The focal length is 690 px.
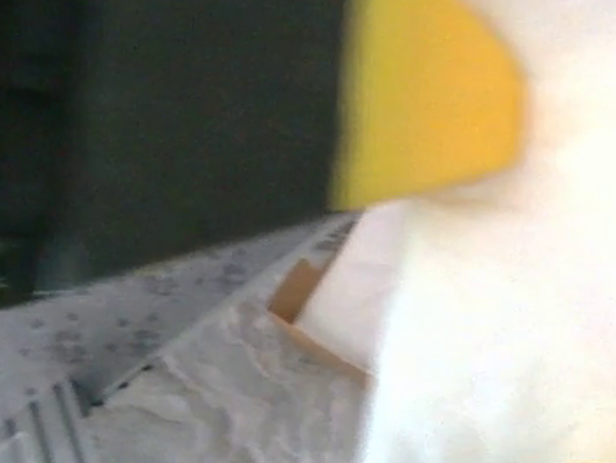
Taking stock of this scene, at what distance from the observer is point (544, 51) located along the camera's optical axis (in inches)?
3.87

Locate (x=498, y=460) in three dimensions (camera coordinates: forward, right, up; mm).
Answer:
(100, 28, -34)

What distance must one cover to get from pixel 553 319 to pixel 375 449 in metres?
0.038

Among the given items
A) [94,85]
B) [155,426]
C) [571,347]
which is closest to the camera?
[94,85]

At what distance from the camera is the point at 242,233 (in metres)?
0.077

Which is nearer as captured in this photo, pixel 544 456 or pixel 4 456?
pixel 544 456

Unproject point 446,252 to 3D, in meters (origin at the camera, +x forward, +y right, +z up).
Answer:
(0.108, 0.022, -0.003)

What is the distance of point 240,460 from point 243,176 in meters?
0.533

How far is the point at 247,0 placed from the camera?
0.075m

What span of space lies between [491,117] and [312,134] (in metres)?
0.031

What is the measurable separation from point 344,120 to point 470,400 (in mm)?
49

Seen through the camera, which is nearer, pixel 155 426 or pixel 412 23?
pixel 412 23

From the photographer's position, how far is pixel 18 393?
693 mm

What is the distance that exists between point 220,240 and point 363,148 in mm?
21

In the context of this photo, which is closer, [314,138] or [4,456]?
[314,138]

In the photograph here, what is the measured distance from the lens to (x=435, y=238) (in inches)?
4.30

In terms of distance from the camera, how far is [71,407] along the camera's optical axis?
0.683m

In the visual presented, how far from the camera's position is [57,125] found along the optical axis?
0.072 metres

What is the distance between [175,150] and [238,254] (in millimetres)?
673

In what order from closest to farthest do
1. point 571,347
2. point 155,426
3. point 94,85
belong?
1. point 94,85
2. point 571,347
3. point 155,426

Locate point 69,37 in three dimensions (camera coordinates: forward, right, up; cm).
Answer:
(7.1, -2.5, 2.0)

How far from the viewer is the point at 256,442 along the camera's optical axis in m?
0.575

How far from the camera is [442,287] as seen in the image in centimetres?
10.8
